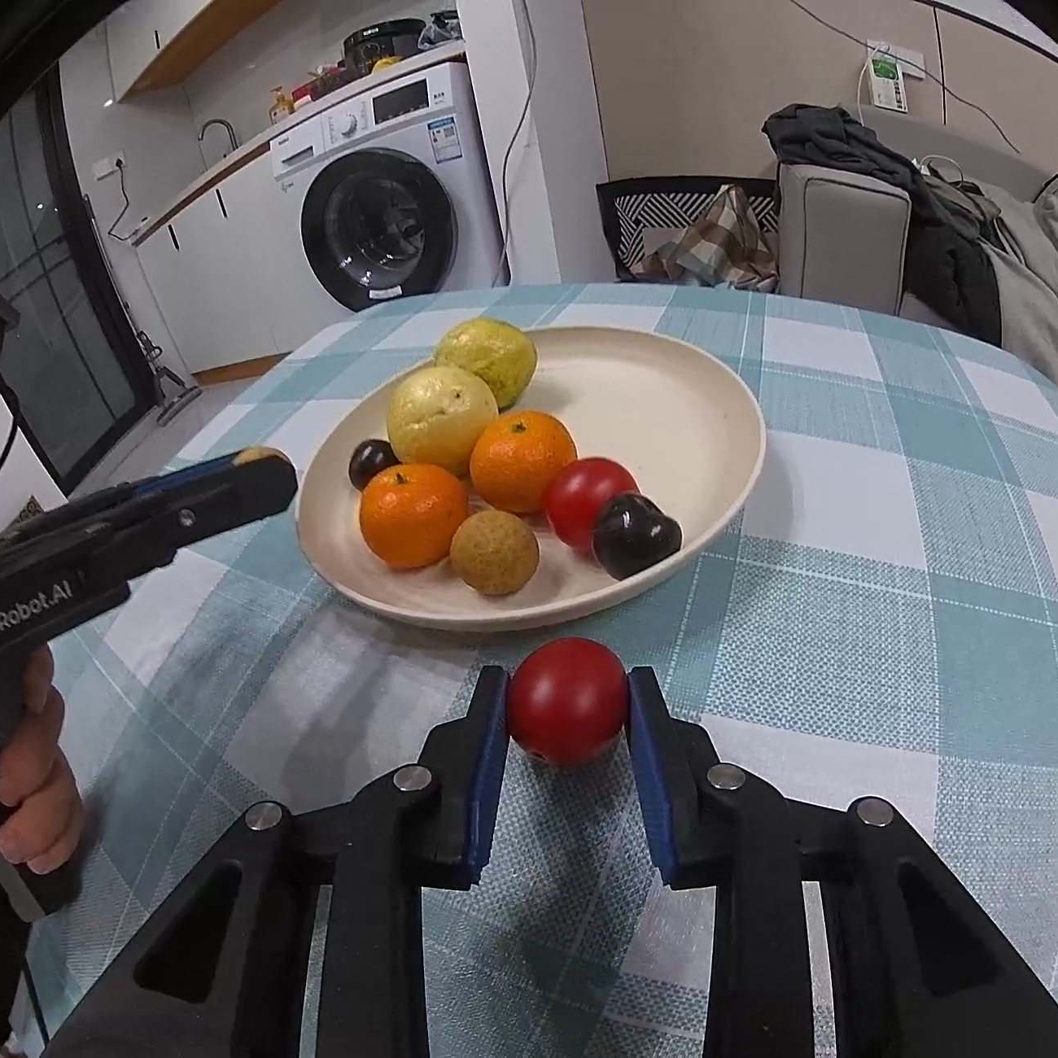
Q: I want the one farther from the camera, the dark fruit located at x=634, y=534 or the red tomato located at x=566, y=696.
A: dark fruit
Q: I want the one farther from the camera, the plate or the small brown fruit located at x=494, y=548.
A: plate
Q: how wide is the dark fruit located at x=634, y=534, more than 0.01 m? Return a boolean.
A: True
Q: Does the small brown fruit located at x=494, y=548 have a width larger than 0.04 m? Return a boolean.
A: False
